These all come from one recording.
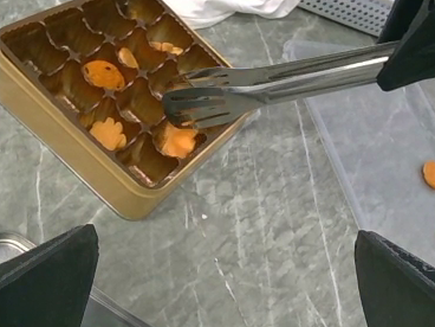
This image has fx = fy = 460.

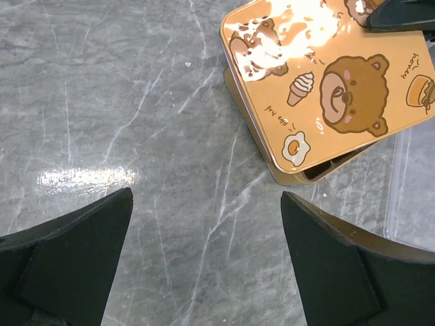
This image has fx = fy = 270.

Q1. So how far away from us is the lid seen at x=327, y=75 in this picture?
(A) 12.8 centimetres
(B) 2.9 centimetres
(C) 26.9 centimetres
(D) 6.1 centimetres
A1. C

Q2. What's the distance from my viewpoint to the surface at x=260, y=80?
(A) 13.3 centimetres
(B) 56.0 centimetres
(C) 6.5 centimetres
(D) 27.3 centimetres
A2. D

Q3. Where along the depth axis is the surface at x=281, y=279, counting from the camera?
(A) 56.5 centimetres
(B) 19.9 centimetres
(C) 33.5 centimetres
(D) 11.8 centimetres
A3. C

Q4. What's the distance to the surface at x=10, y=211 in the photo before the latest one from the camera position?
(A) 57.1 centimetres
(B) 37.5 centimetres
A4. B

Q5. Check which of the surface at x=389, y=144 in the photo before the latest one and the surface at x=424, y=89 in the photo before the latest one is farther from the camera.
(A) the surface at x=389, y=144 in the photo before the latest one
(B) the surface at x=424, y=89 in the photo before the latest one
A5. B

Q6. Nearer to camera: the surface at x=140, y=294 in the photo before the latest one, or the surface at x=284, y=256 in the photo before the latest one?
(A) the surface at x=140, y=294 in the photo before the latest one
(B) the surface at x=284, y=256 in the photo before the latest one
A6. A

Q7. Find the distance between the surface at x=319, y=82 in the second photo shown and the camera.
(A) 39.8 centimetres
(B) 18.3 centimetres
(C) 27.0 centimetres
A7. C

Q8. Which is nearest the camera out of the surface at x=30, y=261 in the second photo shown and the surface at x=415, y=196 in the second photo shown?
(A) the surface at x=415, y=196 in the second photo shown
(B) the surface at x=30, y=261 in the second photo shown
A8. B

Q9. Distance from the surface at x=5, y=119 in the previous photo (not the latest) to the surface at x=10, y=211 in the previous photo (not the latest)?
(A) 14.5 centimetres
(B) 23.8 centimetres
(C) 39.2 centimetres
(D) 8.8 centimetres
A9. D

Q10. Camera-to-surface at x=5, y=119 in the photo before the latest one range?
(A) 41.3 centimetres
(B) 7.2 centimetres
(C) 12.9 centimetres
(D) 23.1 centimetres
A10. A

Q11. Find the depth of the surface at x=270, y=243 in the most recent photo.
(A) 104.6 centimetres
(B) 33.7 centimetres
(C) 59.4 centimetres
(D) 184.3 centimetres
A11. B

